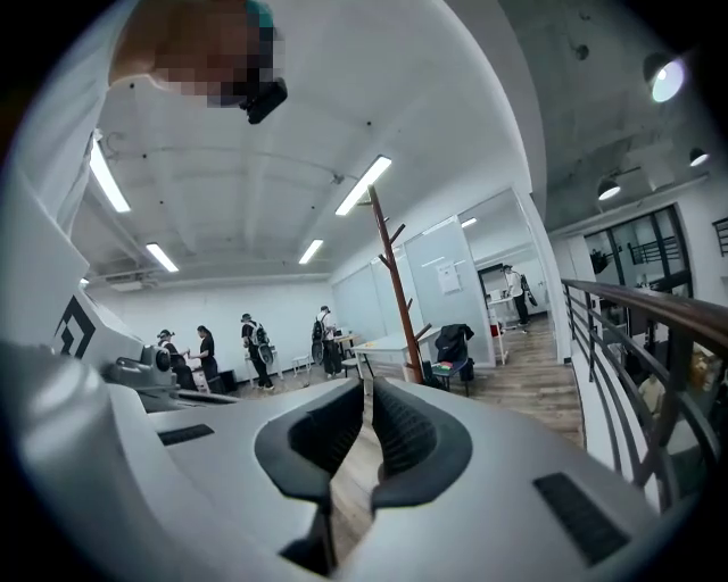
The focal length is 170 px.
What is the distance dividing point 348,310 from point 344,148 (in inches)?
162.17

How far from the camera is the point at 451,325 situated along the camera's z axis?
2058 mm

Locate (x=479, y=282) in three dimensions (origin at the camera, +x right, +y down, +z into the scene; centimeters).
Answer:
(175.9, -15.1, 235.3)

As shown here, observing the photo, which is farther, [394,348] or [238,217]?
[238,217]

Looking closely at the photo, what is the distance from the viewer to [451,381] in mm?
2186

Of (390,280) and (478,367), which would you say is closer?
(478,367)

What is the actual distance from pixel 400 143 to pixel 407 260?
7.039 feet

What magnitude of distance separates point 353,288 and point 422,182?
126.65 inches

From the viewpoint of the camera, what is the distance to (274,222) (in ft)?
12.149

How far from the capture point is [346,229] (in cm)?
478.8

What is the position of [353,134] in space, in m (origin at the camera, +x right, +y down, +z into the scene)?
(-0.183, -2.410, 2.067)

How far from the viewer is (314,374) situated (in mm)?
4054

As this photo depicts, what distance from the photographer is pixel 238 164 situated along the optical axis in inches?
79.06

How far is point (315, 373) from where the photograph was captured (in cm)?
413.4

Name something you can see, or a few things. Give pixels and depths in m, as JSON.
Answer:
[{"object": "coat stand", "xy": [397, 284], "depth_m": 0.689}]

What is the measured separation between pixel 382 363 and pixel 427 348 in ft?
4.304

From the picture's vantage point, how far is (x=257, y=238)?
158.15 inches
